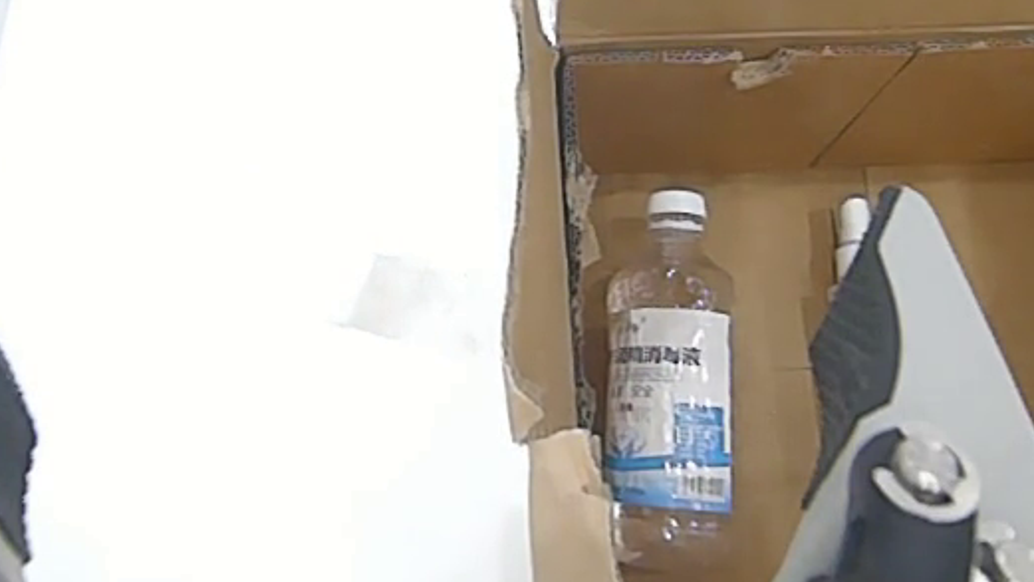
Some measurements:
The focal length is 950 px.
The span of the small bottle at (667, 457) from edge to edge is 5.4 cm.
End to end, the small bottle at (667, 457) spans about 18.2 cm.
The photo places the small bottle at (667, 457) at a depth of 42.8 cm.
